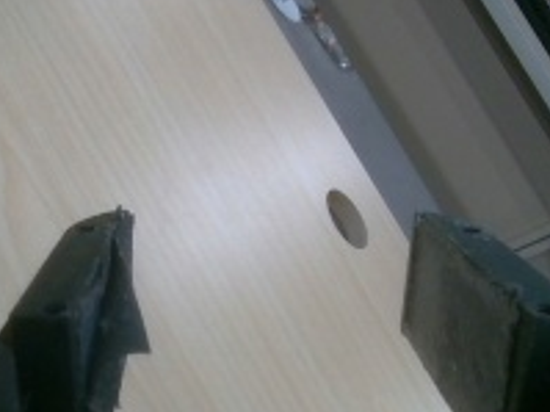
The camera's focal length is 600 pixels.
What is the direct line distance between point column 545, row 147 and point column 194, row 76 (inches)? It's about 29.7 inches.
Depth comparison between point column 424, row 12 and point column 230, row 156: which is farther? Point column 424, row 12 sits farther back.
Where along the depth axis is point column 109, row 29, counting from the camera (inches)? I'd say 13.3 inches.
